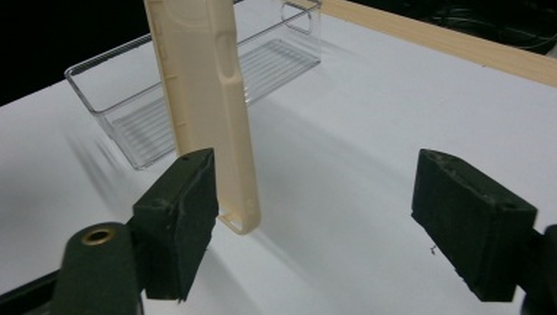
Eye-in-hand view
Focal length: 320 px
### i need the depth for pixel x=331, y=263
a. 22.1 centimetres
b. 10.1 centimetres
a

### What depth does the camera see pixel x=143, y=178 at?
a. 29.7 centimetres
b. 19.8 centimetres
a

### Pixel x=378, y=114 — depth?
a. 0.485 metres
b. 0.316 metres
b

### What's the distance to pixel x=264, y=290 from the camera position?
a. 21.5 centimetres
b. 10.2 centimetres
a

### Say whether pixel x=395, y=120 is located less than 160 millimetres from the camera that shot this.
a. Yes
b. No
b

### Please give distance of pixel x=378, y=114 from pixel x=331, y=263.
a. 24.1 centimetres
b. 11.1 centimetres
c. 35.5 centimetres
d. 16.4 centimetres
d

